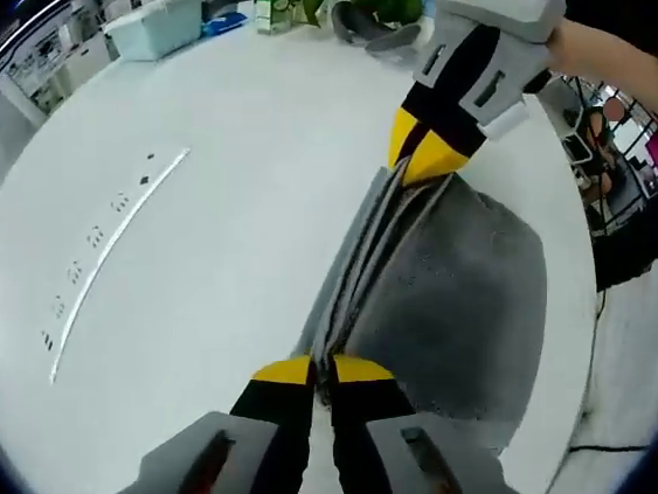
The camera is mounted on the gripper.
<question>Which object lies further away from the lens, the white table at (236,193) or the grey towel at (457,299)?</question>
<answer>The white table</answer>
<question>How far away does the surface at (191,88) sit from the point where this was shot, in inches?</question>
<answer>10.0 inches</answer>
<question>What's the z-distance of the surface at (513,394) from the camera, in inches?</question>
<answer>4.7 inches</answer>
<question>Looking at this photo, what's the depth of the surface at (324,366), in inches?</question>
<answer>4.3 inches</answer>
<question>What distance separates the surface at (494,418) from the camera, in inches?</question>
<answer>4.4 inches</answer>
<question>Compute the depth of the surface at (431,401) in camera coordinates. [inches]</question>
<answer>4.7 inches</answer>
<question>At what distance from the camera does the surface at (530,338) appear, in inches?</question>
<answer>5.5 inches</answer>
